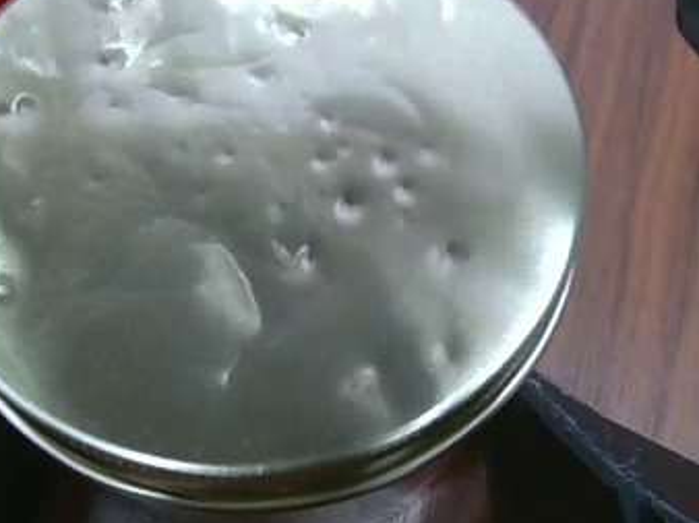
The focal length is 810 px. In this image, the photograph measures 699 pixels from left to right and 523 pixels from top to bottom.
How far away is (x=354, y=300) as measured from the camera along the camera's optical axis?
0.287 ft

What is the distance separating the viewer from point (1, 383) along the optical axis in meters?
0.083

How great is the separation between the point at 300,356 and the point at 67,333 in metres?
0.025

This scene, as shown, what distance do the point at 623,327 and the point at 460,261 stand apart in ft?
0.270

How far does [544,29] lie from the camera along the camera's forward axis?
0.632 ft

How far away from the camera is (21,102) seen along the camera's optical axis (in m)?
0.097

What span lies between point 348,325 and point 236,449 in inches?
0.68

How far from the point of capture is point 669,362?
0.515 feet

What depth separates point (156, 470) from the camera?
8.0cm

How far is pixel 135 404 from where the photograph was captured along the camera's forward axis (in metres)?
0.082

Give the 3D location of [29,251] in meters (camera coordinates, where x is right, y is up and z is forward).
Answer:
(-0.036, 0.001, 0.089)

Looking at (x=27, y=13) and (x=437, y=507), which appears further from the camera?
(x=437, y=507)

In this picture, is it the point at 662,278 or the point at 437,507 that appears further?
the point at 662,278

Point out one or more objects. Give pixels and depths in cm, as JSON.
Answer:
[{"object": "round gold lid", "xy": [253, 195], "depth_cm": 9.3}]

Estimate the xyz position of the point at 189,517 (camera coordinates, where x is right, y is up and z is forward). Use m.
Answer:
(-0.020, -0.031, 0.098)

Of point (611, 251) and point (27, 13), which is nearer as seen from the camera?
point (27, 13)

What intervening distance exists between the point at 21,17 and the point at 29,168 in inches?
0.91

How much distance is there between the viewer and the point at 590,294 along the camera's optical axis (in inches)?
6.39
